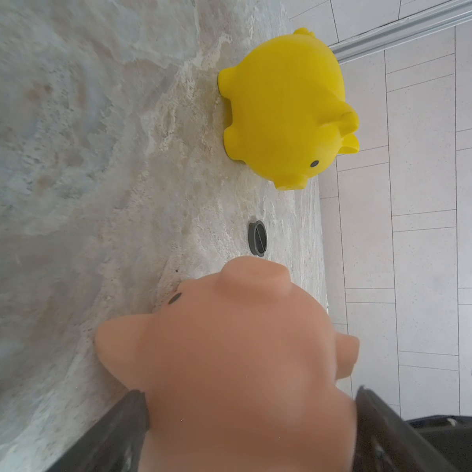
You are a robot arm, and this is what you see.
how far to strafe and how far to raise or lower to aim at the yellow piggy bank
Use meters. right: 0.029, then up: 0.087
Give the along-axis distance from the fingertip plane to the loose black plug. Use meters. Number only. 0.196
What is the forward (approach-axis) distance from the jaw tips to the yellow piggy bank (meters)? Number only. 0.170
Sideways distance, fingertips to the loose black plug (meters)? right: 0.007
